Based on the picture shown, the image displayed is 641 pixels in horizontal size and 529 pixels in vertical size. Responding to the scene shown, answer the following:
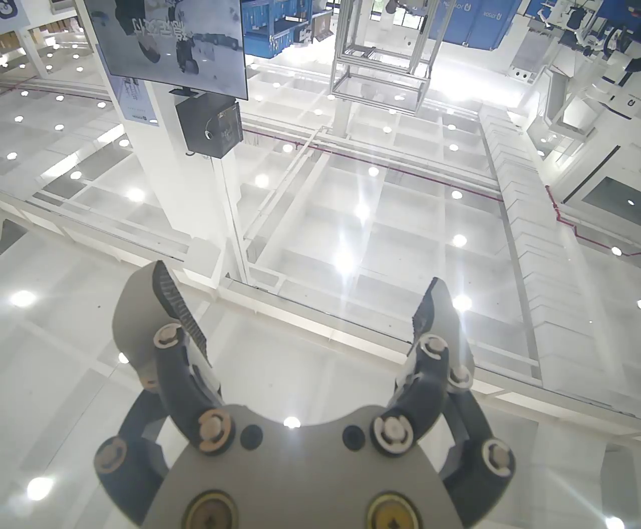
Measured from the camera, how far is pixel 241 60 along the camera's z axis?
1210mm

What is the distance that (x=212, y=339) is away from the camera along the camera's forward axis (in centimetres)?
313.3

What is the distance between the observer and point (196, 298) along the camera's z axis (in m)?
3.291

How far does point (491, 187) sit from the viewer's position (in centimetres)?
429.3

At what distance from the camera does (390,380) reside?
2951 millimetres
